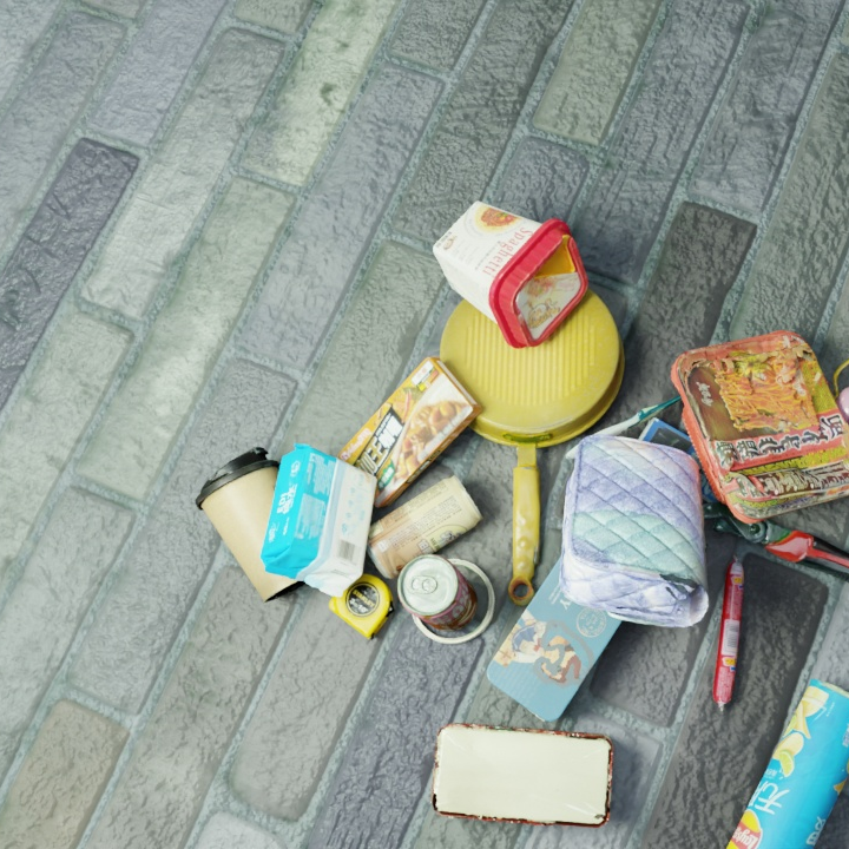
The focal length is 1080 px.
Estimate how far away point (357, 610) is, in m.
1.09
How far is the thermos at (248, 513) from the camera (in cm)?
110.4
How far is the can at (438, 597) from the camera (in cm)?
102.4
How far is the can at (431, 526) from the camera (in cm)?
110.4
